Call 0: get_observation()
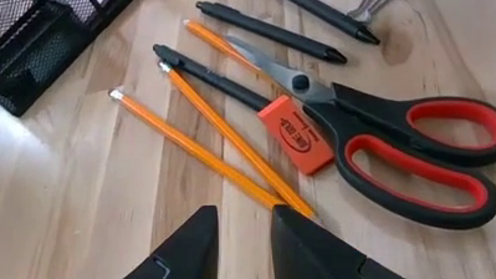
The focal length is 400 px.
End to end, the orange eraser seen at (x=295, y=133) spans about 0.05 metres.
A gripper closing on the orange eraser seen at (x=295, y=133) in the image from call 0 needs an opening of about 0.02 metres.
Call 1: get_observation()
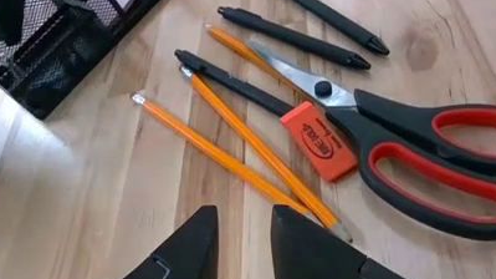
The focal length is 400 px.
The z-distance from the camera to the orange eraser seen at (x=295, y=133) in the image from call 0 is 0.23 metres.
